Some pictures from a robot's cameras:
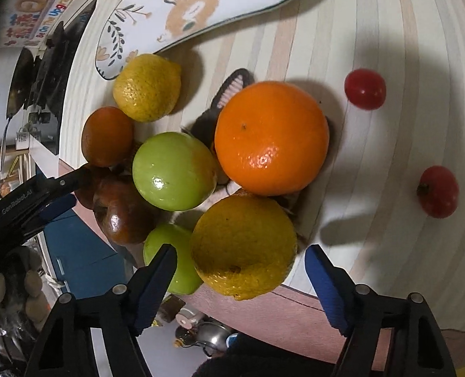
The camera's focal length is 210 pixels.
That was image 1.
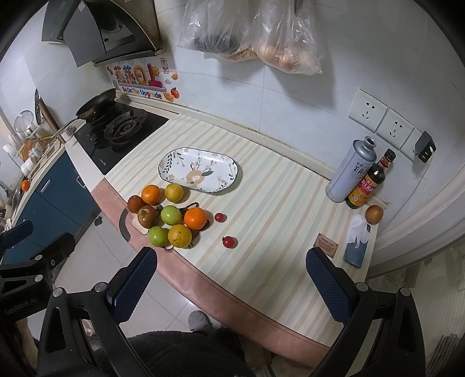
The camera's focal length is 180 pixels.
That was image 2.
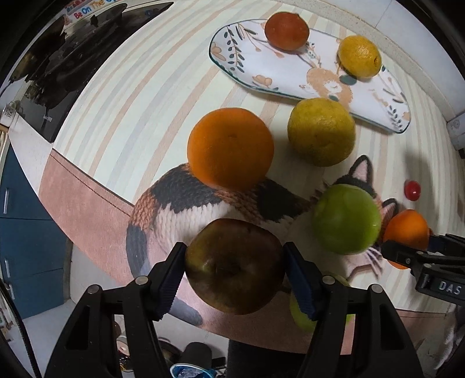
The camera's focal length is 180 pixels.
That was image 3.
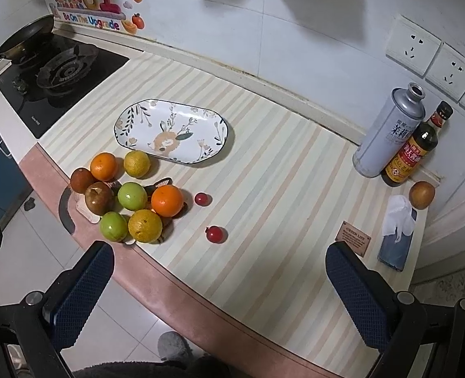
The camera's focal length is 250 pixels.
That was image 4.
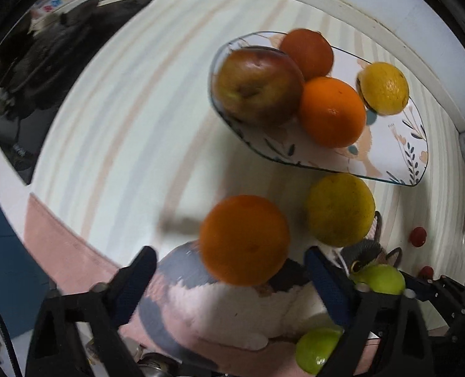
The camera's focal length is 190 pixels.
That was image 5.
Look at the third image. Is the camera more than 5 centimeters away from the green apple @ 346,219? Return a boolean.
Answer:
true
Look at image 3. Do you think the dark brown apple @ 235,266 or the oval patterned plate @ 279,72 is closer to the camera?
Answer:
The dark brown apple is closest.
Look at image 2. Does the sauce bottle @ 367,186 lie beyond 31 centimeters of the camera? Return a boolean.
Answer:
true
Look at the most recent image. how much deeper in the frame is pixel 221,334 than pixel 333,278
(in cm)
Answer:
My estimate is 6.7 centimeters.
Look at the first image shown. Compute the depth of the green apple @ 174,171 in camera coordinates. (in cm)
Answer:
Somewhere near 12.0 centimeters.
